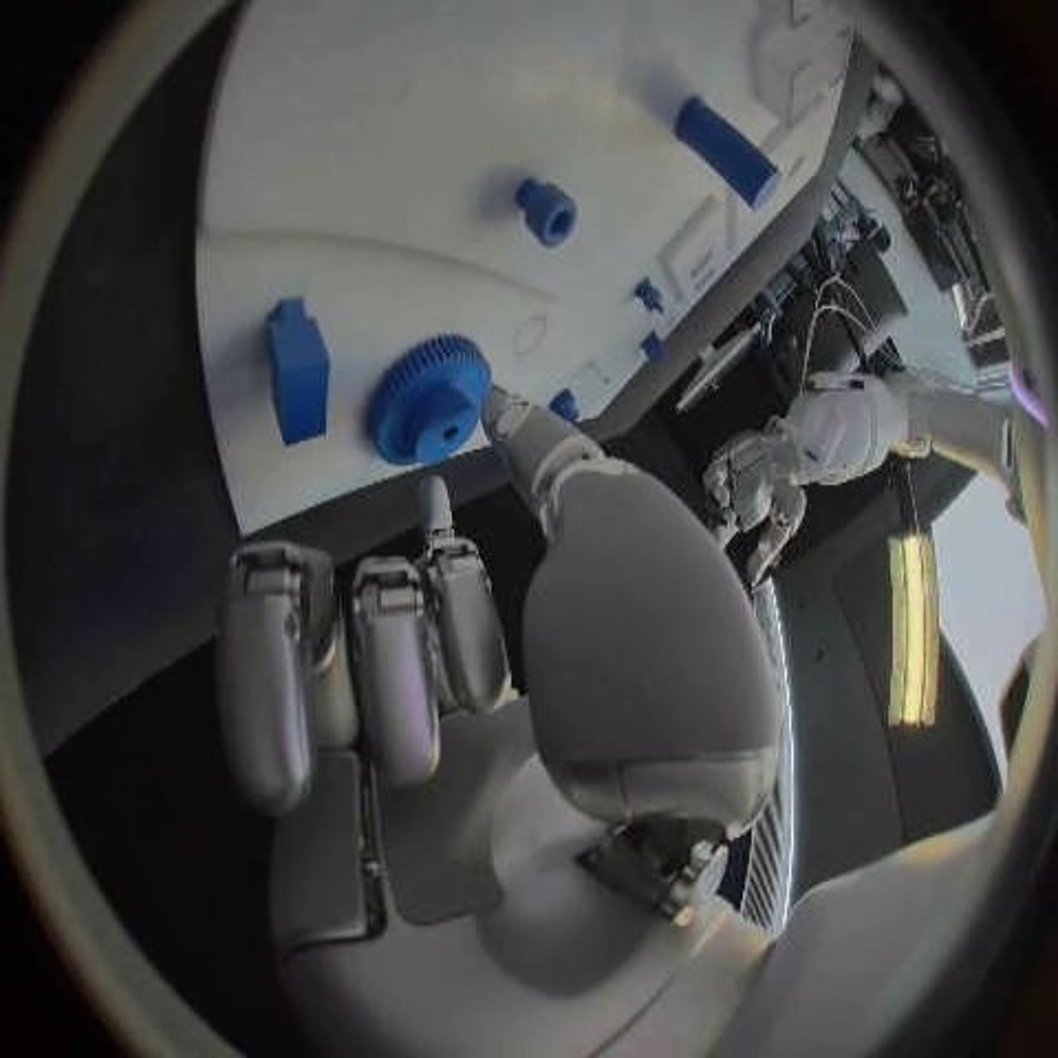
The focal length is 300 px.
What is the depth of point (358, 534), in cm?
20.4
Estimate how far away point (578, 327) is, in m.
0.172
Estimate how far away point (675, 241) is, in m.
0.142
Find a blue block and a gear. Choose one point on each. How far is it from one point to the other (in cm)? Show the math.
Blue block: at (298, 366), depth: about 4.9 cm
Gear: at (430, 397), depth: about 11.0 cm
Offset across the image: about 1.8 cm
Depth offset = 11.0 - 4.9 = 6.1 cm
Distance = sqrt(offset across the image^2 + depth offset^2) = sqrt(1.8^2 + 6.1^2) = 6.4 cm
